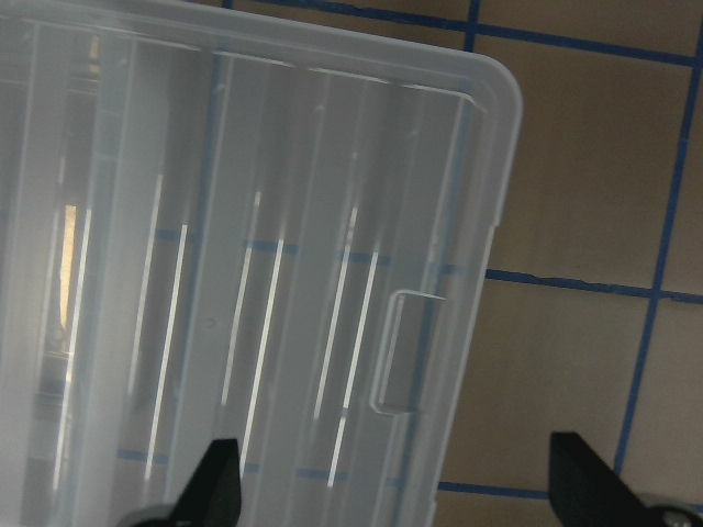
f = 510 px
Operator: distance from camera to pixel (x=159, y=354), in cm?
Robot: 52.5
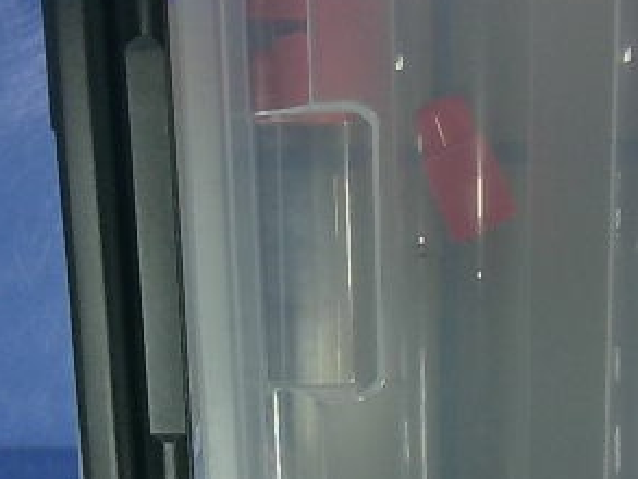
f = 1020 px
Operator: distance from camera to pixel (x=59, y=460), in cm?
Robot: 47.8
